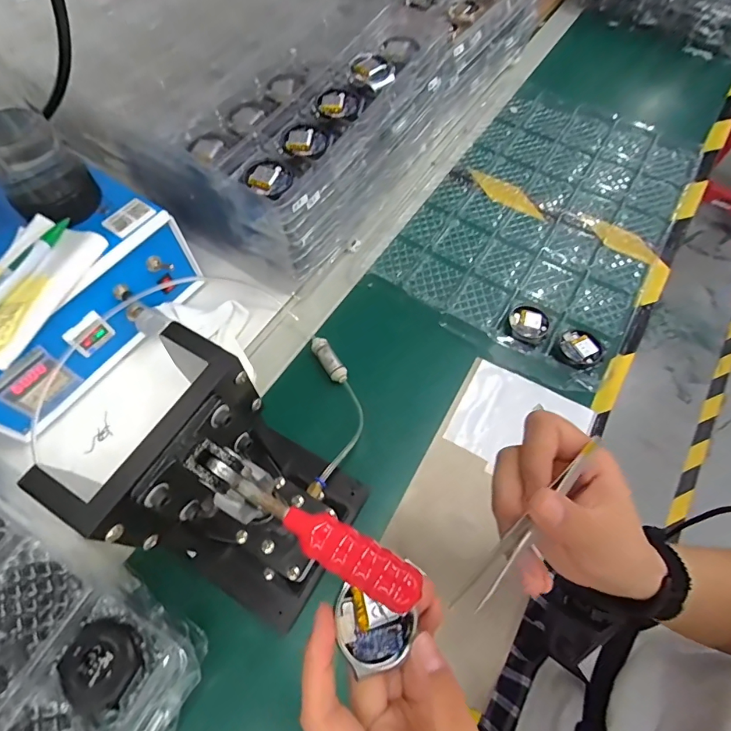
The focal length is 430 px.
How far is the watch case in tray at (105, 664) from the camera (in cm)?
26.8
